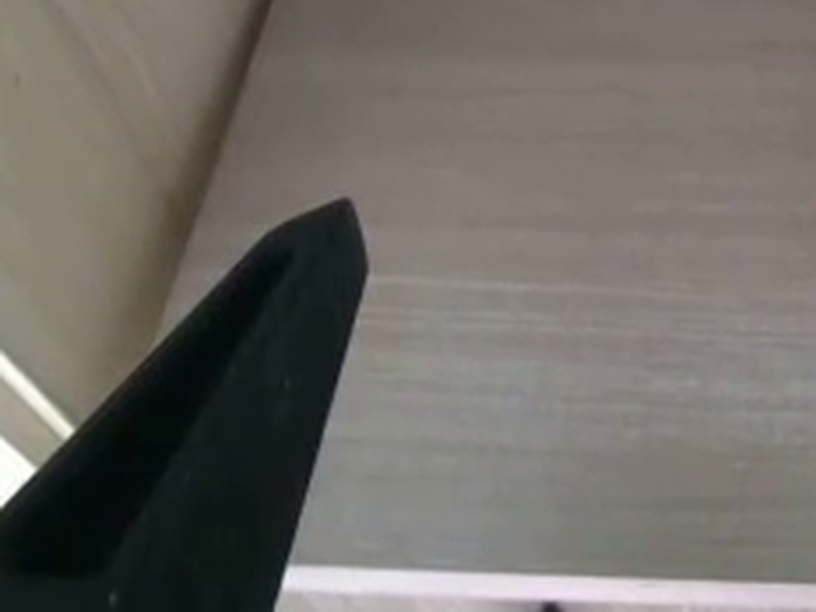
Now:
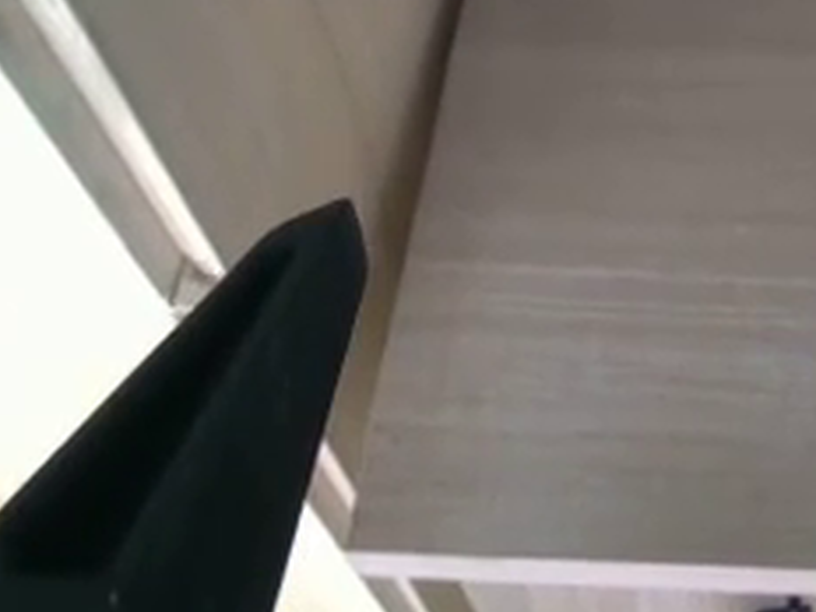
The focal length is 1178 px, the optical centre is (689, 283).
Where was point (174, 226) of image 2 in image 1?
out of view
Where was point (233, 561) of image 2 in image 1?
on the gripper
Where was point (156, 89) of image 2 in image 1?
out of view
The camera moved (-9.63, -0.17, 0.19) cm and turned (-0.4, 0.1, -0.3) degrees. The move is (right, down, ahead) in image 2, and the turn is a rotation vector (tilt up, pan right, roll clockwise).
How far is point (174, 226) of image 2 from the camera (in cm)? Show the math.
Same point in image 1: out of view, so can't triangulate
Estimated depth ≈ 35.2 cm
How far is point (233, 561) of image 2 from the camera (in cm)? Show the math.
Same point in image 1: it moves with the camera, so can't triangulate
Estimated depth ≈ 9.8 cm
